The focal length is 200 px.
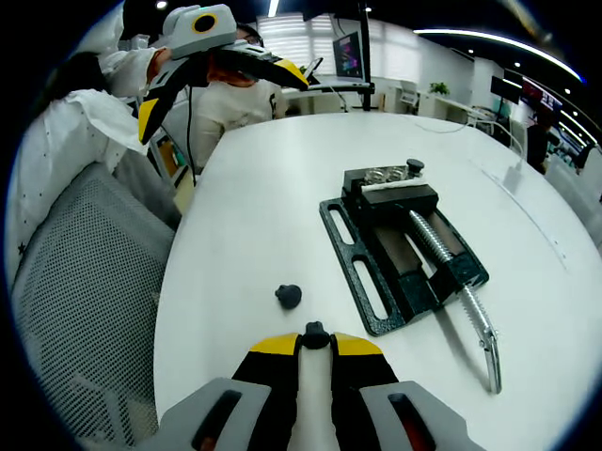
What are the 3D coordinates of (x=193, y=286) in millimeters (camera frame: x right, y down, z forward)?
(-110, 44, 161)

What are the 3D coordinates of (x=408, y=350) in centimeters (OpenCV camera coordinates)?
(7.0, 8.0, 11.3)

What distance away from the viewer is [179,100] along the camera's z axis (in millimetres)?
1932

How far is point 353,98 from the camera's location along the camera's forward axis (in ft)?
10.744

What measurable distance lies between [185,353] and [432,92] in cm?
454.2

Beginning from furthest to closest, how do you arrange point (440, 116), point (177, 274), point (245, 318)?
point (440, 116)
point (177, 274)
point (245, 318)

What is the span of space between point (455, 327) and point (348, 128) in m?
0.476

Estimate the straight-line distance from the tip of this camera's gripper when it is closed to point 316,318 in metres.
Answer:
0.013

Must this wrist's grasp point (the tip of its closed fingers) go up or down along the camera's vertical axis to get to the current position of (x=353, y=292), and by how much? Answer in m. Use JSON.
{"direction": "up", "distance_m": 0.020}

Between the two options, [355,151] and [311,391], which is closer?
[311,391]

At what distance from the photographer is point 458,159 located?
330 millimetres

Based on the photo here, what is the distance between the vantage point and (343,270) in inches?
6.41

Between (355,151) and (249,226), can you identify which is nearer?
(249,226)

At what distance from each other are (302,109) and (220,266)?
3384mm

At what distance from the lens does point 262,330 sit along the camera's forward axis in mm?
133

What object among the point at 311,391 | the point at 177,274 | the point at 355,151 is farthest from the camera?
the point at 355,151

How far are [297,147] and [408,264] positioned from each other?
0.309 metres

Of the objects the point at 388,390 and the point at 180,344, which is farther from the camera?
the point at 180,344

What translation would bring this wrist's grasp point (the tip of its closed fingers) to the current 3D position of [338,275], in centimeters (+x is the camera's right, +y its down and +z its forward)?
(1.9, -3.1, 3.7)

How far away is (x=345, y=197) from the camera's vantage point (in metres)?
0.205

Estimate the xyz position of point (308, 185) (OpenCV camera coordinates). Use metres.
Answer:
(-0.003, -0.071, 0.258)

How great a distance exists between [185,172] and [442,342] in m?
2.748

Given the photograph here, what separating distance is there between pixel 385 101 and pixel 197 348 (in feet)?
15.975

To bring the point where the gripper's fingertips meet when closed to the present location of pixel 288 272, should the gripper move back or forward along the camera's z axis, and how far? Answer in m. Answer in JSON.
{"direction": "forward", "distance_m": 0.042}

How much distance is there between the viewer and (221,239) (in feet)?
0.655

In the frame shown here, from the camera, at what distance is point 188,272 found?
171mm

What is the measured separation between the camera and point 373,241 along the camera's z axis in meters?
0.161
